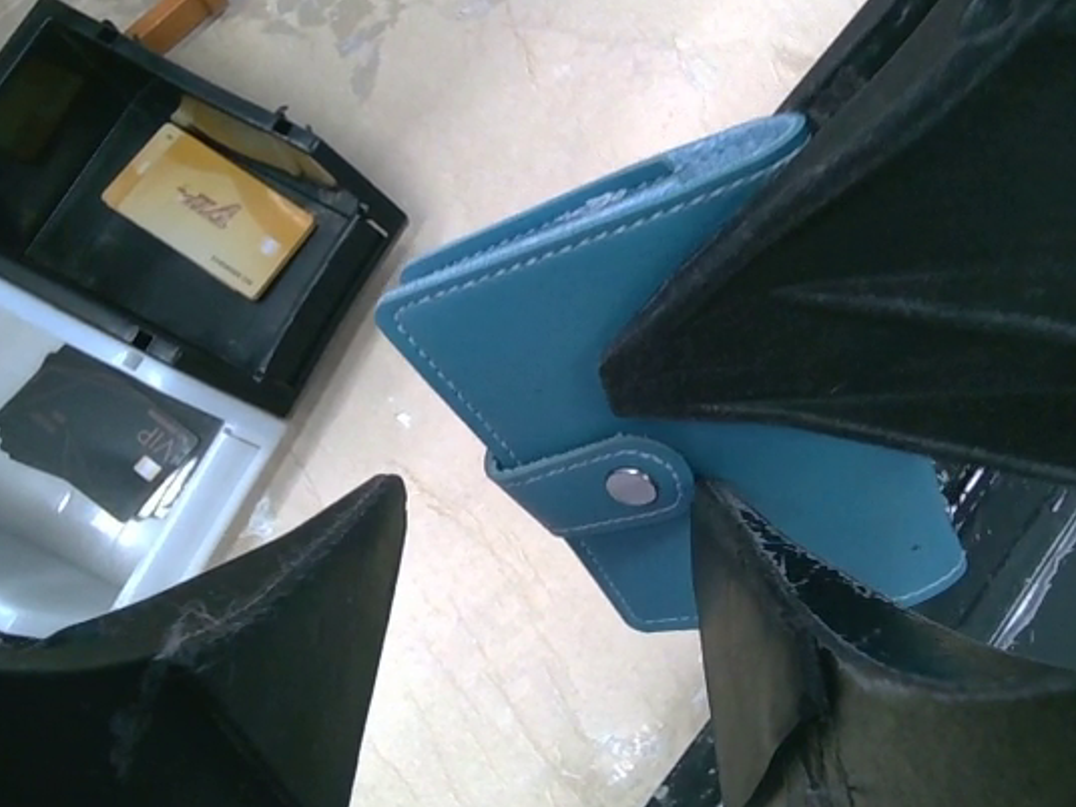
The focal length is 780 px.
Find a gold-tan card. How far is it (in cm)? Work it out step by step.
Pixel: (177, 187)
Endpoints: (133, 159), (285, 260)
Size in pixels = √((285 - 133)² + (260 - 159)²) = 182 px
Real size ≈ 9.8 cm
Distance from the camera = focal length · real size / size in pixels = 780 · 9.8 / 182 = 42.0 cm
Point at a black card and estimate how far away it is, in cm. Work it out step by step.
Pixel: (89, 426)
Endpoints: (24, 388), (173, 472)
Size in pixels = √((173 - 24)² + (472 - 388)²) = 171 px
Real size ≈ 8.6 cm
Distance from the camera = focal length · real size / size in pixels = 780 · 8.6 / 171 = 39.2 cm
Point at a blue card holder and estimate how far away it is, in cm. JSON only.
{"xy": [508, 316], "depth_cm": 12.8}
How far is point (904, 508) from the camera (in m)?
0.144
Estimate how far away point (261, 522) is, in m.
0.400
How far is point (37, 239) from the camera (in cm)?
40.6
